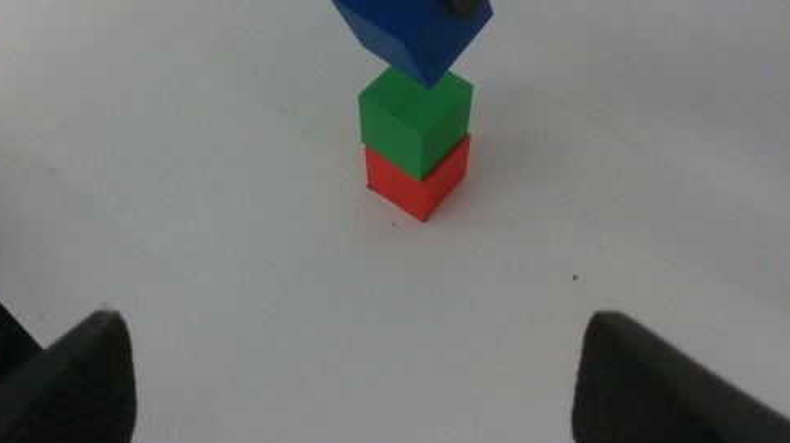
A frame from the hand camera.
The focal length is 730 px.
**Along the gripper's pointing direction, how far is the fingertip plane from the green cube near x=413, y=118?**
Approximately 31.1cm

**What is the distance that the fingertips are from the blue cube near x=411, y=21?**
Approximately 21.8cm

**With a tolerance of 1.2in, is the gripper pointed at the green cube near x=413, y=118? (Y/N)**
N

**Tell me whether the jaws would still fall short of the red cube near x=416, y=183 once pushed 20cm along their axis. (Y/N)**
Y

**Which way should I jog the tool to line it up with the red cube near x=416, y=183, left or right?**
Right

